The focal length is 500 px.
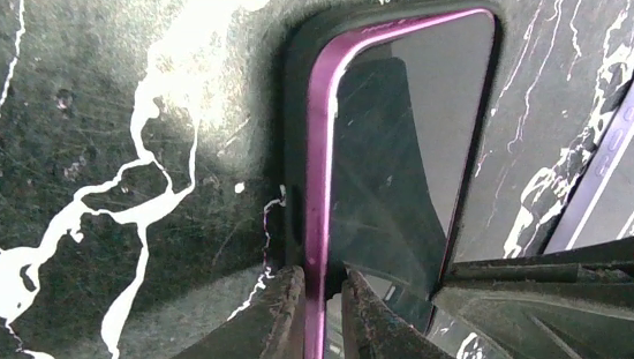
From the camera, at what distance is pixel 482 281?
0.658 ft

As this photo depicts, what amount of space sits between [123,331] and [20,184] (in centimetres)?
5.2

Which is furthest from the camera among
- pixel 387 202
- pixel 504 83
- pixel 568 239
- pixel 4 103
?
pixel 568 239

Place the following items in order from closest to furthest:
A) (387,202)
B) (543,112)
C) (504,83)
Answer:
(387,202) → (504,83) → (543,112)

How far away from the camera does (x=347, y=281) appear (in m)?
0.130

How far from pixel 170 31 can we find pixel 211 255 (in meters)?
0.062

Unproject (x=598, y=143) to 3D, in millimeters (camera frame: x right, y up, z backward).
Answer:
(148, 19, -258)

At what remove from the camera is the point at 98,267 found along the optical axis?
122mm

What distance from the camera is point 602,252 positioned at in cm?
18.8

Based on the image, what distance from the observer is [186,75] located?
0.372 ft

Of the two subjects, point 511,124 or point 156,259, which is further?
point 511,124

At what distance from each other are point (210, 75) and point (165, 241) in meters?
0.044

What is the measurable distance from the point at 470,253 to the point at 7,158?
7.55 inches

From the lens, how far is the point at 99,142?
109mm

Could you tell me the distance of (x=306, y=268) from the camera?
0.142 metres

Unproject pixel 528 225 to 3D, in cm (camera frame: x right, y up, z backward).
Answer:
(11.0, -2.4, -25.4)

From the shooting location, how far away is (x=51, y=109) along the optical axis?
0.100 meters

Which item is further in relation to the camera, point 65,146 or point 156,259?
point 156,259

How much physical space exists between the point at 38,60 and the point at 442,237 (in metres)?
0.146

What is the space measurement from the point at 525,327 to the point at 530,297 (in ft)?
0.051

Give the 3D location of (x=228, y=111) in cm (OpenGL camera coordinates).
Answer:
(-2.1, 1.6, -12.4)

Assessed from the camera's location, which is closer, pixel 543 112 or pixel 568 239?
pixel 543 112

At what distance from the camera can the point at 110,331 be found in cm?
13.2
